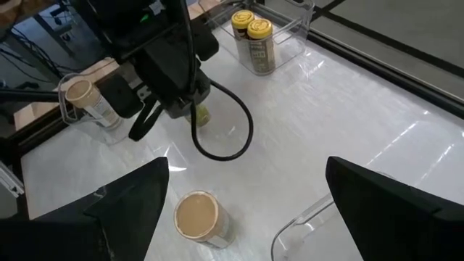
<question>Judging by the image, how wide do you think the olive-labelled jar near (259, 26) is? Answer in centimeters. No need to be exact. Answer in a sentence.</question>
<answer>The olive-labelled jar near (259, 26) is roughly 5 centimeters across.</answer>
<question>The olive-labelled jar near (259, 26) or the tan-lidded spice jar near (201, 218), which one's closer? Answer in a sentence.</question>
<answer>The tan-lidded spice jar near (201, 218) and the olive-labelled jar near (259, 26) differ in depth, and the closer of them is the tan-lidded spice jar.</answer>
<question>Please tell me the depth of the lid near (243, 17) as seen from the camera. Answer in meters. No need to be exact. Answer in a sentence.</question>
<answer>The lid near (243, 17) has a depth from the camera of 0.49 meters.</answer>
